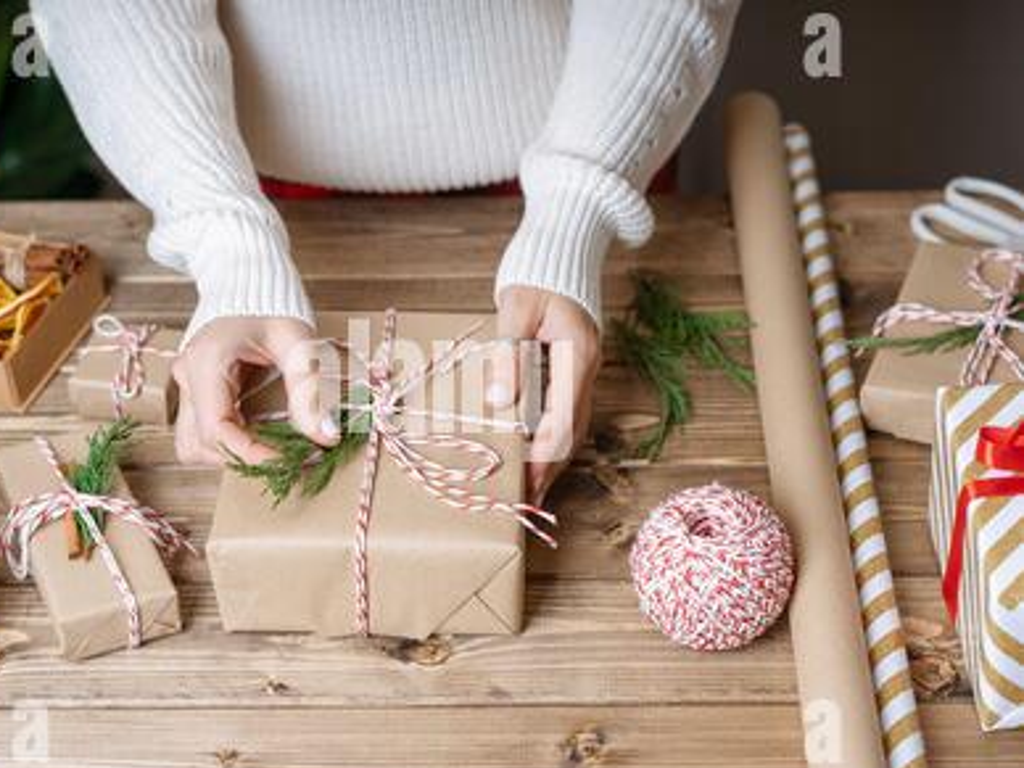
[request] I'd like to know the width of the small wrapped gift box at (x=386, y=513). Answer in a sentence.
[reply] The span of the small wrapped gift box at (x=386, y=513) from edge to edge is 0.23m.
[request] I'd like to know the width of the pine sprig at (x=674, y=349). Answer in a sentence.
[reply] The span of the pine sprig at (x=674, y=349) from edge to edge is 0.11m.
